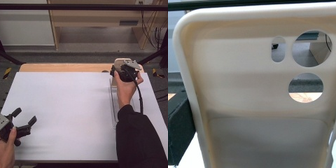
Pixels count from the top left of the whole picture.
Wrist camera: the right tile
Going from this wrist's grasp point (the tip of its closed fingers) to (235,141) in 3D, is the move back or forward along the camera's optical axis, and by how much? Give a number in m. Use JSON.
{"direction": "back", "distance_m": 0.024}

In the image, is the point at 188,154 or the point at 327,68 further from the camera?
the point at 188,154

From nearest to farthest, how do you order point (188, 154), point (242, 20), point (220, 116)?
1. point (242, 20)
2. point (220, 116)
3. point (188, 154)

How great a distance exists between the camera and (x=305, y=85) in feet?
4.480

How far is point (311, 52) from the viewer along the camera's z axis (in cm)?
180.0

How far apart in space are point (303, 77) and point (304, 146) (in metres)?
1.449

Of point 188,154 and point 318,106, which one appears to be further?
point 188,154

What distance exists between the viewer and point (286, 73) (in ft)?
0.231

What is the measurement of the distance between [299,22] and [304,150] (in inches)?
2.76

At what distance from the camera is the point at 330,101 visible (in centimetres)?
7.6

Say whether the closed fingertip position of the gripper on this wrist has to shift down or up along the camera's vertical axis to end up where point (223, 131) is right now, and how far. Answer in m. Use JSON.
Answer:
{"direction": "down", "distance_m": 0.019}

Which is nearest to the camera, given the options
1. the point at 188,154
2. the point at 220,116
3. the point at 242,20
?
the point at 242,20

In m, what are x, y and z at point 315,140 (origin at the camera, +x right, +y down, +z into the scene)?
(0.035, 0.032, 0.085)

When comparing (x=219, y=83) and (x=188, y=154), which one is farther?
(x=188, y=154)

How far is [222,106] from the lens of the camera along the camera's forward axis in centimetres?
7.9

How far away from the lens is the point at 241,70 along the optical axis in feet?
0.231

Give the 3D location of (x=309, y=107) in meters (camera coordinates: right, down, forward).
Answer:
(0.029, 0.012, 0.077)

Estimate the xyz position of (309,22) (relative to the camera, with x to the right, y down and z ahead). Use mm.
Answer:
(23, -25, 61)

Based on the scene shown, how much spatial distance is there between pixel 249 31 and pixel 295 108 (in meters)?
0.044

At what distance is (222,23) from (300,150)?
0.265ft

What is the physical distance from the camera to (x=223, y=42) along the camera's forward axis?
0.214ft

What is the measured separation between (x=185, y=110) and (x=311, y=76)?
1519 mm

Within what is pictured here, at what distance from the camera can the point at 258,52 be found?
0.067 m

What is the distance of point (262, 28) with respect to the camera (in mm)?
62

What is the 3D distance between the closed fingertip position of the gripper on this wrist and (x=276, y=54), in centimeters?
172.7

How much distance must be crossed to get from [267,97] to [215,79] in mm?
27

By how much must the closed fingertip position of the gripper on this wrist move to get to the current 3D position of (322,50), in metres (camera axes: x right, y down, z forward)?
(0.676, -0.336, 1.353)
